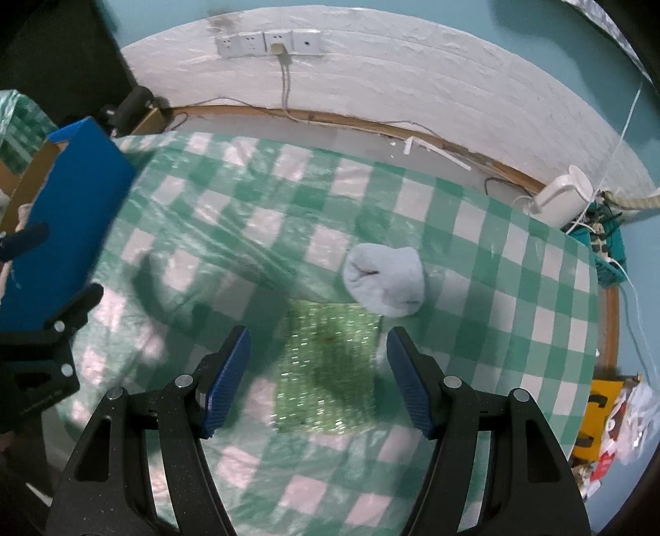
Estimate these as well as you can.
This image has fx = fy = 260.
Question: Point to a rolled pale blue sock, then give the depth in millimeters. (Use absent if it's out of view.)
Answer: 386,280, 163 millimeters

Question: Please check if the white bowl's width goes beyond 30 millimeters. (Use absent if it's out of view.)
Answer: absent

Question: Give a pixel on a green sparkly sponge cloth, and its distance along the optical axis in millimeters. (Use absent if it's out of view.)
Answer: 326,367, 187 millimeters

